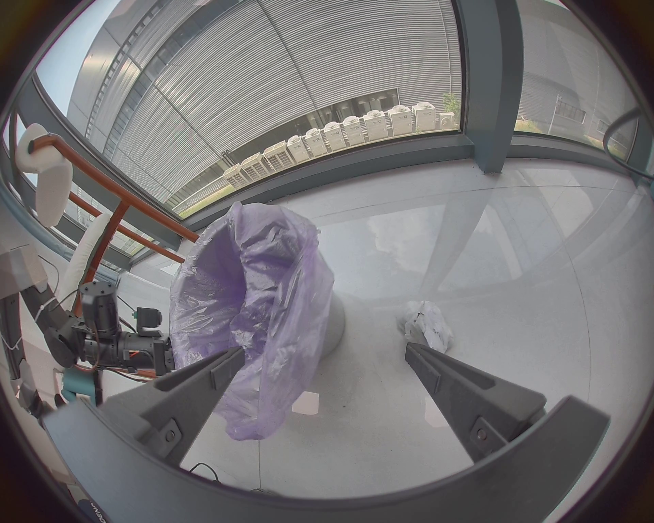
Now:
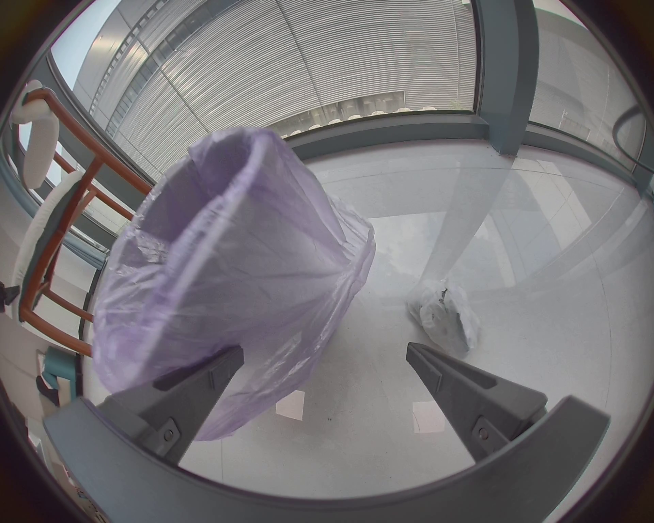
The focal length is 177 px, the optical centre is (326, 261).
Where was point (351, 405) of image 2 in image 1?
[358, 394]
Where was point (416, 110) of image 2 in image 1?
[407, 134]
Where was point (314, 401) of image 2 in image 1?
[332, 393]
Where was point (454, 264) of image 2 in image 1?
[435, 285]
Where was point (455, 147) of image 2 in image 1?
[443, 171]
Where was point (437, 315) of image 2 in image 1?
[412, 331]
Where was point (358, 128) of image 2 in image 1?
[355, 158]
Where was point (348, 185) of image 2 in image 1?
[349, 216]
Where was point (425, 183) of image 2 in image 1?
[414, 212]
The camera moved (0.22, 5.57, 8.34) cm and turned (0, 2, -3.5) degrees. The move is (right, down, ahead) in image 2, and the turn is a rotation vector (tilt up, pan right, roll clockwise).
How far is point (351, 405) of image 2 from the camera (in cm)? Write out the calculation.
In image 1: (358, 394)
Lens distortion: too large to triangulate
Estimated depth ≈ 19.9 cm
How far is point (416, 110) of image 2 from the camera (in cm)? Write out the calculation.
In image 1: (407, 134)
Lens distortion: too large to triangulate
Estimated depth ≈ 36.3 cm
